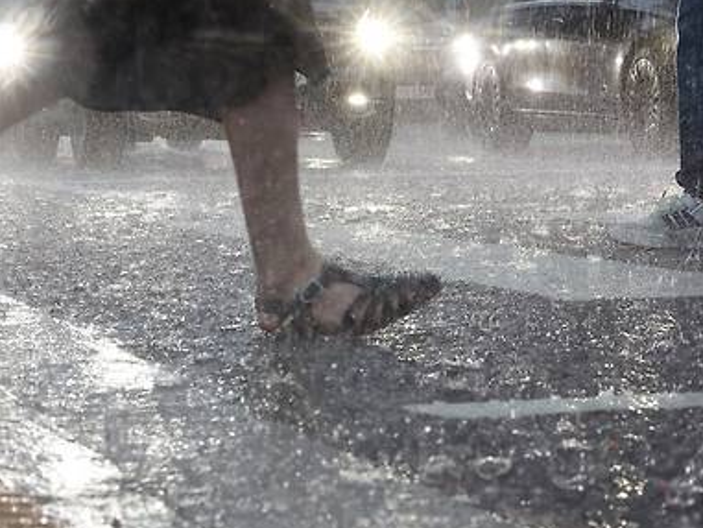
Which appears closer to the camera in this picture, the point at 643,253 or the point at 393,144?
the point at 643,253

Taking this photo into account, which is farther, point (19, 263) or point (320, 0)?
point (320, 0)

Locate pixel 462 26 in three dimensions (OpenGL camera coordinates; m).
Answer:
(0.81, 1.73, -14.92)

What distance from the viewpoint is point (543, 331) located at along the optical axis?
14.5 feet

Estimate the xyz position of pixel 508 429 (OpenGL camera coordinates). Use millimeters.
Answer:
(248, -261, -3244)

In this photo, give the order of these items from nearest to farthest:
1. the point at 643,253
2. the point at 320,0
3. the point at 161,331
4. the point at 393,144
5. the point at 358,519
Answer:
1. the point at 358,519
2. the point at 161,331
3. the point at 643,253
4. the point at 320,0
5. the point at 393,144

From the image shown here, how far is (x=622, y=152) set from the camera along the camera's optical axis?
1304 centimetres

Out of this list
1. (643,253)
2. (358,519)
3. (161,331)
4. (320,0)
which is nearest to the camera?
(358,519)

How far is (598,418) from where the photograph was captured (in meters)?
3.34

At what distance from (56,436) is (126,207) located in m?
5.61

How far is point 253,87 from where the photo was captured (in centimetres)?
414

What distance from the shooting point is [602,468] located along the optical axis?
294 cm

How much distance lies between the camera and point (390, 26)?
12.6m

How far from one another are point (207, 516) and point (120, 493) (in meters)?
0.19

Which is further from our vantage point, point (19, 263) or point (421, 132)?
point (421, 132)

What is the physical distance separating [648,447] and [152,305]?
2167mm

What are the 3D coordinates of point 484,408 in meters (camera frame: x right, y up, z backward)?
(0.22, -0.24, -3.43)

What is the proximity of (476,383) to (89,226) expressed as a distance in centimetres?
424

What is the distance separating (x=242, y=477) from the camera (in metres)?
2.91

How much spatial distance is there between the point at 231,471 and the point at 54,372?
1.09m

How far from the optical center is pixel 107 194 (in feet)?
32.4

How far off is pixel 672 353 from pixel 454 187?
5774 millimetres

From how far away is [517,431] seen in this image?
3.23 metres
